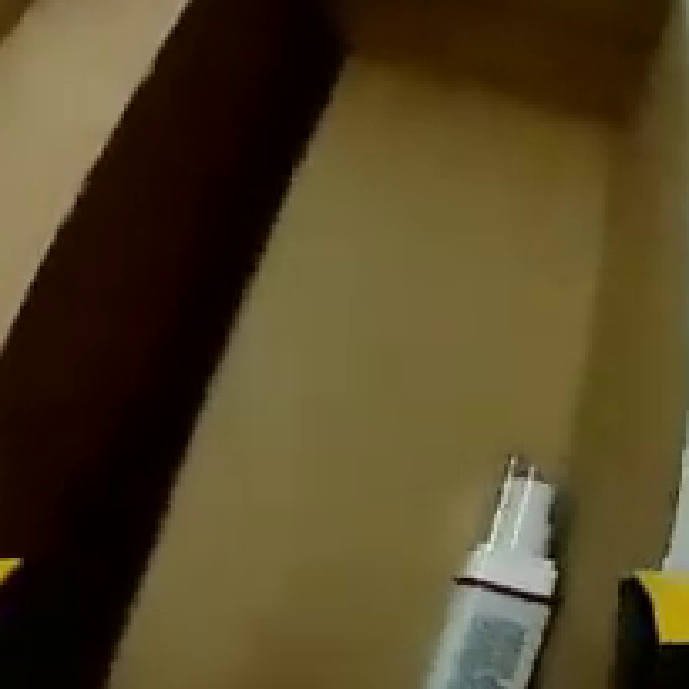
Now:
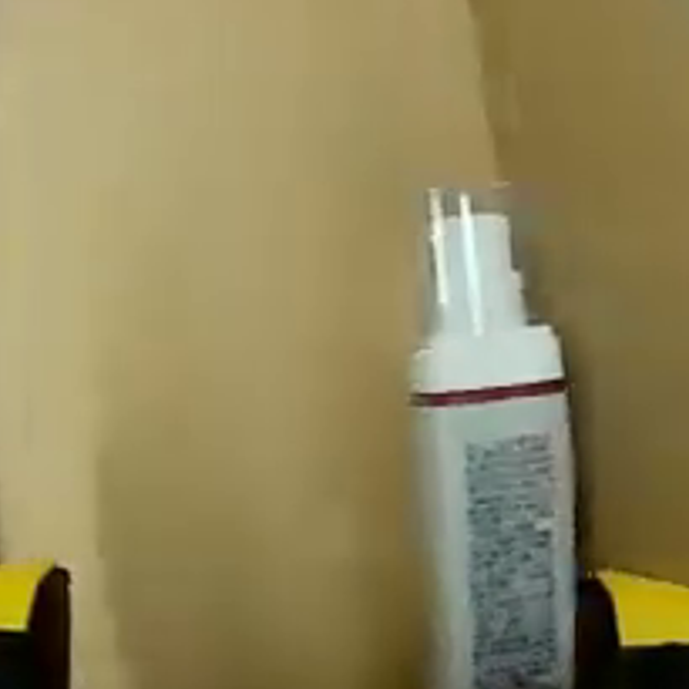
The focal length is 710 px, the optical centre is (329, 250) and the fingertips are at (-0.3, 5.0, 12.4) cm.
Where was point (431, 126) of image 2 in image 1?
[535, 411]
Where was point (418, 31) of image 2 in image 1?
[549, 343]
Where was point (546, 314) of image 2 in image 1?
[556, 555]
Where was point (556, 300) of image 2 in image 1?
[566, 549]
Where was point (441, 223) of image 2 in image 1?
[512, 479]
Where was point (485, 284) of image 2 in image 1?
[526, 524]
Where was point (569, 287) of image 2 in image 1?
[579, 543]
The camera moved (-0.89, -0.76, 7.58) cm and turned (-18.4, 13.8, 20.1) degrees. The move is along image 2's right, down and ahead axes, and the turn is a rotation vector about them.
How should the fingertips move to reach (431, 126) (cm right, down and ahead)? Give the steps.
Match in image 1: (535, 411)
Lens distortion: too large to triangulate
Estimated depth ~ 16.2 cm
Right of the camera = (x - centre x) * depth / focal length = (431 - 329) * 16.2 / 710 = 2.3 cm
Down from the camera = (y - centre y) * depth / focal length = (126 - 250) * 16.2 / 710 = -2.8 cm
From the fingertips = (right, down, depth) - fingertips = (2.3, -2.8, 16.2) - (-0.3, 5.0, 12.4) = (2.6, -7.8, 3.8) cm
Would closing now pinch that exact spot? no
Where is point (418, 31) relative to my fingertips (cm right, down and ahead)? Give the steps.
Match in image 1: (549, 343)
Lens distortion: too large to triangulate
Estimated depth ~ 16.6 cm
Right of the camera ~ 2.2 cm
Down from the camera ~ -5.3 cm
From the fingertips = (right, down, depth) - fingertips = (2.2, -5.3, 16.6) - (-0.3, 5.0, 12.4) = (2.5, -10.3, 4.2) cm
Would closing now pinch that exact spot? no
